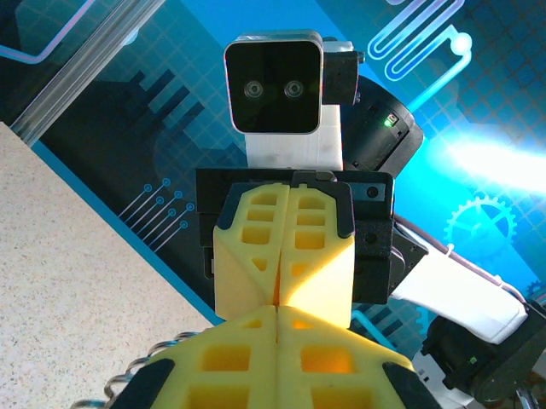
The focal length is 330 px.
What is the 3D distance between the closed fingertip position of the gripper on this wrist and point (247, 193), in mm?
63

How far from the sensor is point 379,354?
0.066 m

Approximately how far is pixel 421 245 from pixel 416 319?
1.870 feet

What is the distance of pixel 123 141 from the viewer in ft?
2.295

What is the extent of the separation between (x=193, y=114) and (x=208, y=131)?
46 mm

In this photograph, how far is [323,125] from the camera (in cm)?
16.3

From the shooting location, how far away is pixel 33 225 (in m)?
0.512

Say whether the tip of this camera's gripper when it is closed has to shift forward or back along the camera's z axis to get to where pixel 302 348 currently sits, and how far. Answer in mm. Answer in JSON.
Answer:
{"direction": "back", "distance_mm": 23}

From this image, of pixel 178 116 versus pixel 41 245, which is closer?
pixel 41 245

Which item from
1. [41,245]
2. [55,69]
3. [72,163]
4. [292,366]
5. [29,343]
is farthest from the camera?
[72,163]

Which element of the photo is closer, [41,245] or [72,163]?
[41,245]

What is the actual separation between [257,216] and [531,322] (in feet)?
1.217

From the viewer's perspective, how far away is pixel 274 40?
0.137 m

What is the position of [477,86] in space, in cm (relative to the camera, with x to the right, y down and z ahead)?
(40.6, -23.3, 65.2)

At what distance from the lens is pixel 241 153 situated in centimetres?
69.8

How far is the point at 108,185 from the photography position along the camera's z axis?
719 mm

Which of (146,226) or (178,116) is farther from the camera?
(146,226)

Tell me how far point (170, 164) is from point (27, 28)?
31.6 cm

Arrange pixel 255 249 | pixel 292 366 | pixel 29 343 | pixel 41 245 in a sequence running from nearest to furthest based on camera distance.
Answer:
pixel 292 366 < pixel 255 249 < pixel 29 343 < pixel 41 245

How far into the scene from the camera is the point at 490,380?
0.353m

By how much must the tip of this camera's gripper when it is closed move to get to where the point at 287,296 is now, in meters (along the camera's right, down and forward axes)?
(0.003, -0.008, 0.002)

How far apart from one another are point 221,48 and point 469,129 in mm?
527

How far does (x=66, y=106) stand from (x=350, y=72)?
71.4 centimetres

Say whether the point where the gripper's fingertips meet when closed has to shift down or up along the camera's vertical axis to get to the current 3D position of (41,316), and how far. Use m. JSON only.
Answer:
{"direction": "down", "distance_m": 0.110}

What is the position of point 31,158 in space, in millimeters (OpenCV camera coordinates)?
(-458, -87, 624)

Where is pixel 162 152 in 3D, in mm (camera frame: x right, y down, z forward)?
(-234, -110, 702)

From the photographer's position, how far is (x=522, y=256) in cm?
72.8
